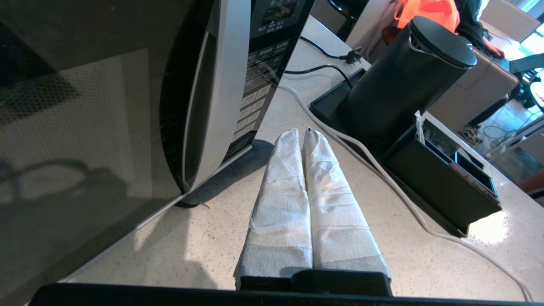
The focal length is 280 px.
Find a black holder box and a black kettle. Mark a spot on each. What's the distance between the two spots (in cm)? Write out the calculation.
Black holder box: at (446, 183), depth ≈ 43.7 cm
Black kettle: at (400, 76), depth ≈ 42.2 cm
Offset across the image ≈ 18.7 cm
Depth offset = 43.7 - 42.2 = 1.5 cm
Distance = √(offset across the image² + depth offset²) = √(18.7² + 1.5²) = 18.8 cm
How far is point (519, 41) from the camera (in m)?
2.60
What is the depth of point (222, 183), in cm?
36.1
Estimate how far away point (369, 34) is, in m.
1.53
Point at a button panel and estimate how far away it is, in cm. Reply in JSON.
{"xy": [263, 76], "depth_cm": 25.9}
